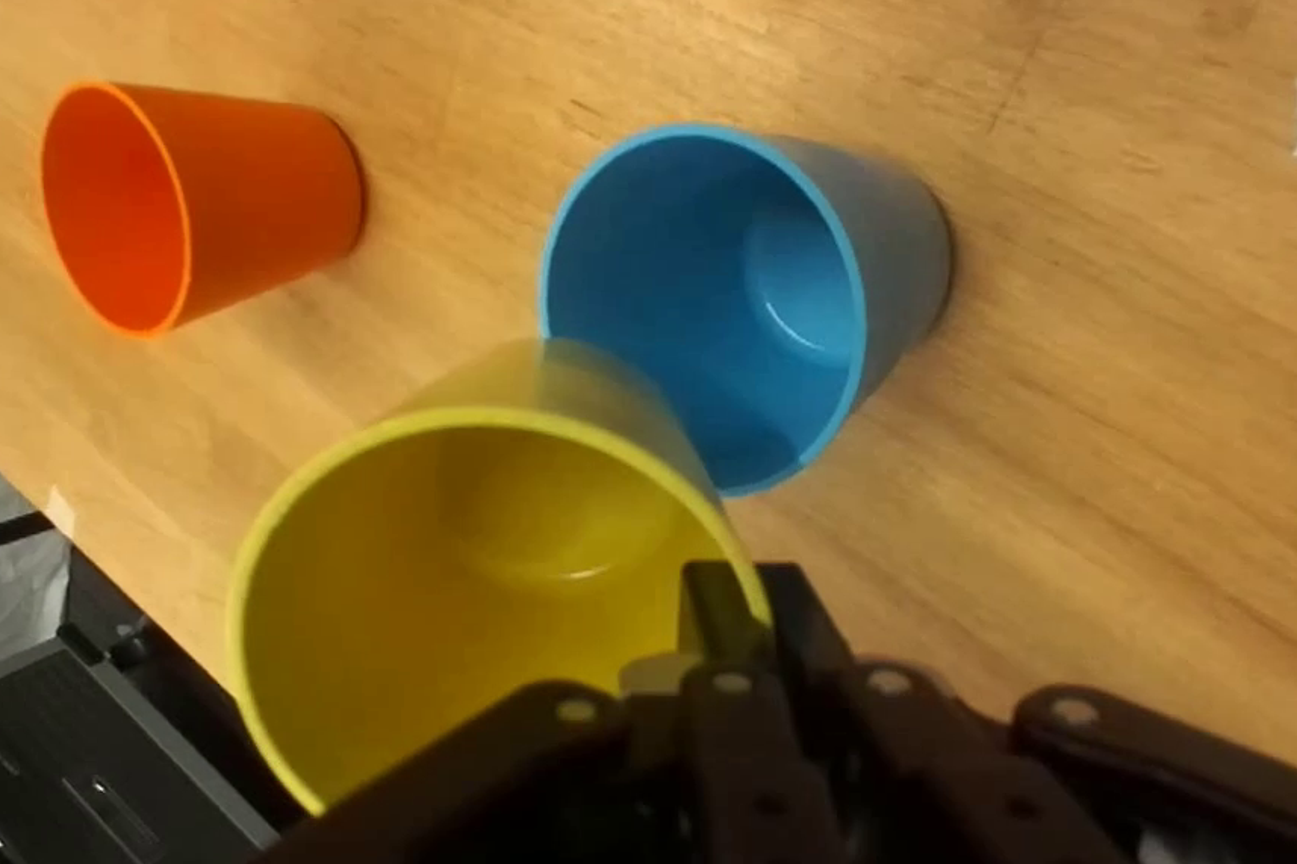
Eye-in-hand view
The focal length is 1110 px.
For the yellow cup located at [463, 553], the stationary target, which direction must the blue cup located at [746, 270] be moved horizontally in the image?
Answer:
left
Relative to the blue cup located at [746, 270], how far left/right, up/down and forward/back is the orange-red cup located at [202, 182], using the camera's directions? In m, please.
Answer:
0.157 to the left / 0.032 up / 0.026 forward
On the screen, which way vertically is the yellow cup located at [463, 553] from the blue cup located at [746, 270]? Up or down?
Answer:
down
